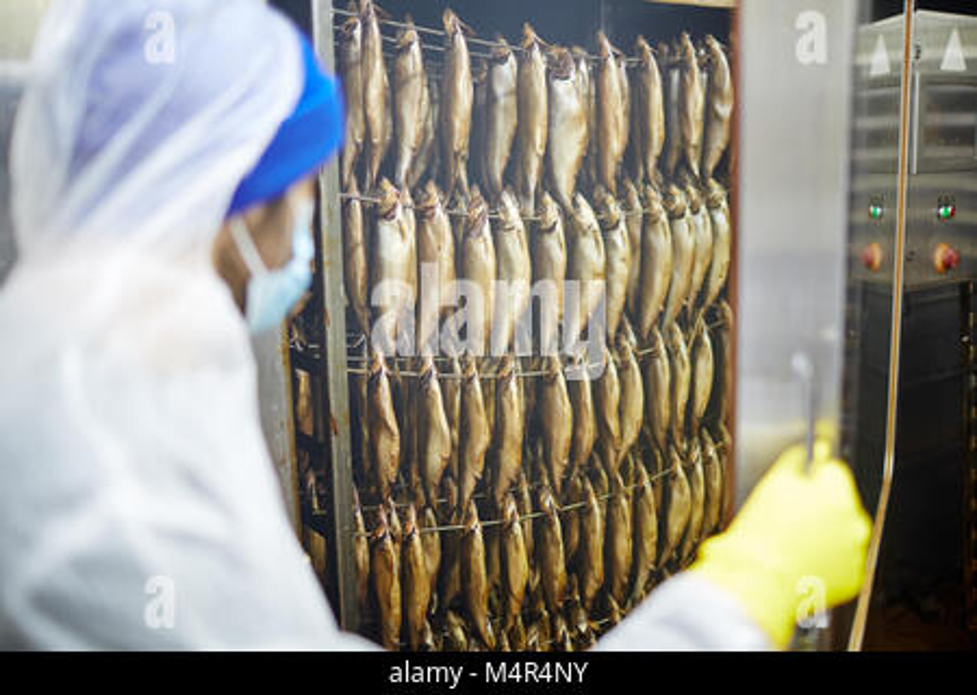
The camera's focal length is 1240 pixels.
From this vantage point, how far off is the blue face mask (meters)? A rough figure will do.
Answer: 1.2 m
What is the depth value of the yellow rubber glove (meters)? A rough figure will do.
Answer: 1.2 m
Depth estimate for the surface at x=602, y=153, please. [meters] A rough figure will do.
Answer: 1.3 m
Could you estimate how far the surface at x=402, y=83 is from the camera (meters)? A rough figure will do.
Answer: 1.3 m
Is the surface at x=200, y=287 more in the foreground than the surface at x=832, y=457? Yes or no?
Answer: yes
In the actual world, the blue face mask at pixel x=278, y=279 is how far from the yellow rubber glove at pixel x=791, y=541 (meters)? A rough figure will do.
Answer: 0.6 m
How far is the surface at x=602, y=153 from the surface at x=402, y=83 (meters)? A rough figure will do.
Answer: 0.2 m
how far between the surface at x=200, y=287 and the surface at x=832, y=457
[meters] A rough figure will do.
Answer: 0.7 m
